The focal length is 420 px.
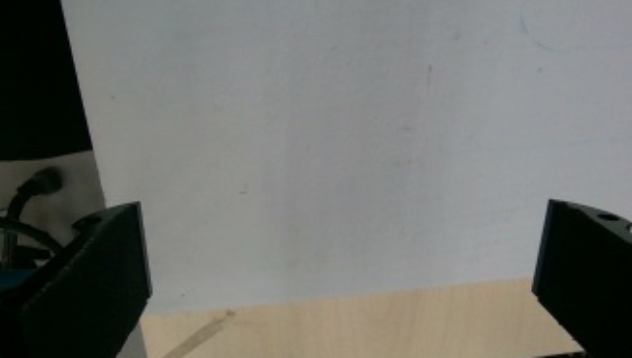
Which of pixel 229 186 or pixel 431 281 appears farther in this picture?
pixel 431 281

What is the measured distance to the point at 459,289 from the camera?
403mm

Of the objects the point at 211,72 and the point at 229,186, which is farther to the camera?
the point at 229,186

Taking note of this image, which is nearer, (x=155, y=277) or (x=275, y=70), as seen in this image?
(x=275, y=70)

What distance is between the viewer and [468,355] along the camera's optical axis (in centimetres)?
43.7

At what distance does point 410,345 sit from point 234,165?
0.260 metres

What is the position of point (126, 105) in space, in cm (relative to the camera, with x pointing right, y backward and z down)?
(-12.8, -27.8, -5.0)

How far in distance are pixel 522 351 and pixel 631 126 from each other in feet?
0.805

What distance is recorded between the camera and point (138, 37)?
0.265 metres

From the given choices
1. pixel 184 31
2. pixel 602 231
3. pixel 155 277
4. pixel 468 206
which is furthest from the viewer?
pixel 468 206

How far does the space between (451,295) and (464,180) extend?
127mm

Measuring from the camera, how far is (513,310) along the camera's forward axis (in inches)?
16.67

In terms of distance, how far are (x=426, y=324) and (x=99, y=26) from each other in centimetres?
37.4

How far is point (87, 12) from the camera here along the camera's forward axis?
25.5 centimetres

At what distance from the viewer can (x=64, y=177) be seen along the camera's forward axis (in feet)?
3.095

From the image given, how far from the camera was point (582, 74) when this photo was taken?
32.8cm

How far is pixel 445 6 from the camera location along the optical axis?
293 millimetres

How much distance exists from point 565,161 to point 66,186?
991 mm

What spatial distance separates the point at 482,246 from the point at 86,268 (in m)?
0.349

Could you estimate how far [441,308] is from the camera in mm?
409

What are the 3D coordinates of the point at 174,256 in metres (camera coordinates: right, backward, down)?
(-0.111, -0.323, 0.061)

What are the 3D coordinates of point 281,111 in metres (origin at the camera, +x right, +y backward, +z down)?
(-0.025, -0.297, -0.048)

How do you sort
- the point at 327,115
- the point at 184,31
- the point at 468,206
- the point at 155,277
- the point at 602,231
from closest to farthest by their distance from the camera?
the point at 602,231 < the point at 184,31 < the point at 327,115 < the point at 155,277 < the point at 468,206
